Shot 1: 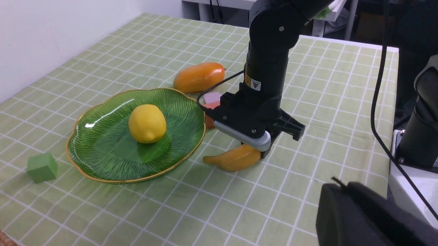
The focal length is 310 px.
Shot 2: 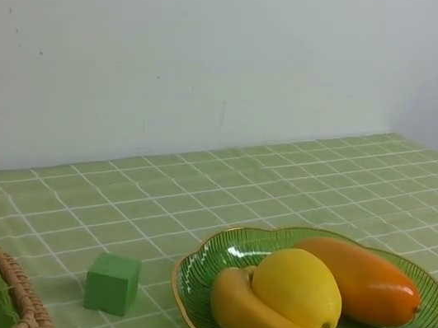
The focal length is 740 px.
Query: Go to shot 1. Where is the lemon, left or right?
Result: left
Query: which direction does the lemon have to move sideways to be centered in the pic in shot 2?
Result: left
